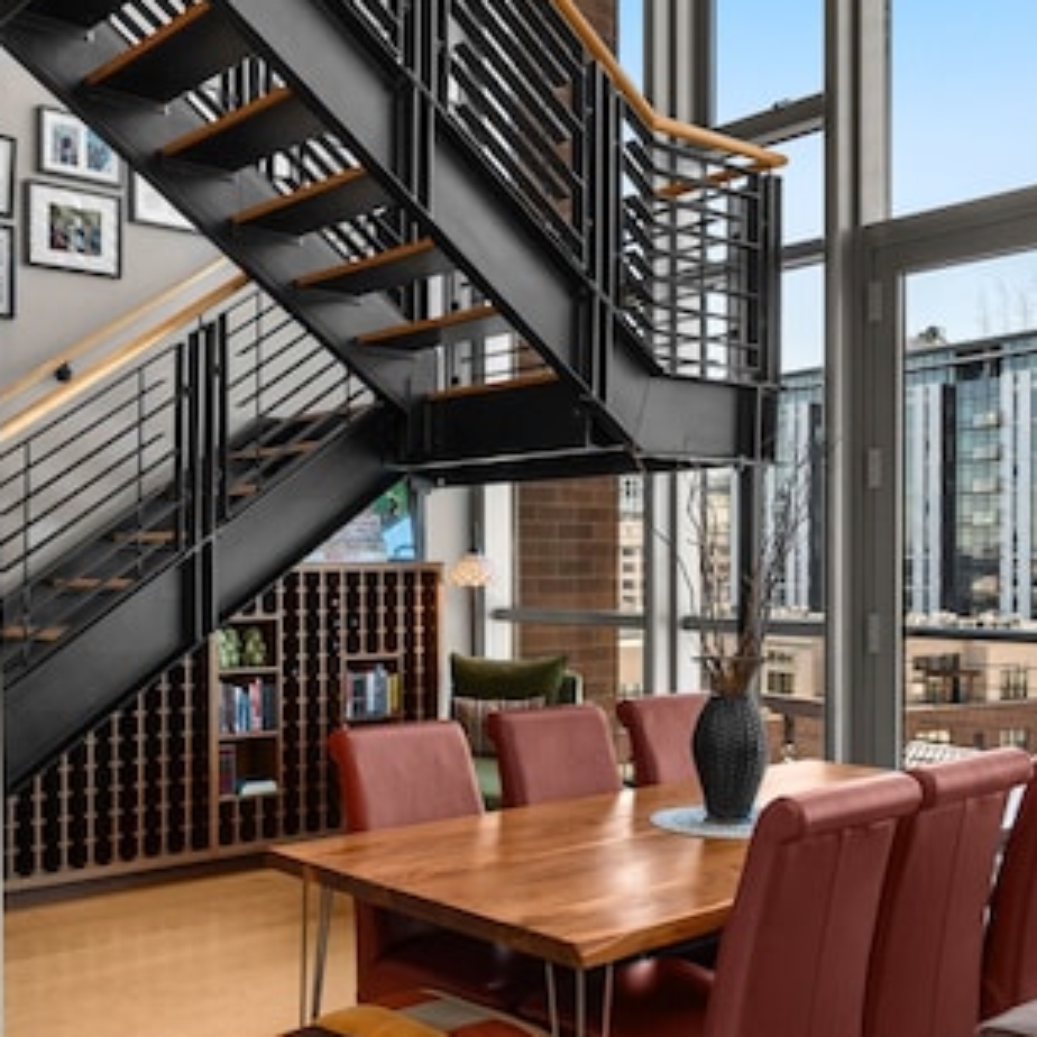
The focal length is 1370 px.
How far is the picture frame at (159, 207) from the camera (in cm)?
648.0
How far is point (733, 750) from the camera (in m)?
3.518
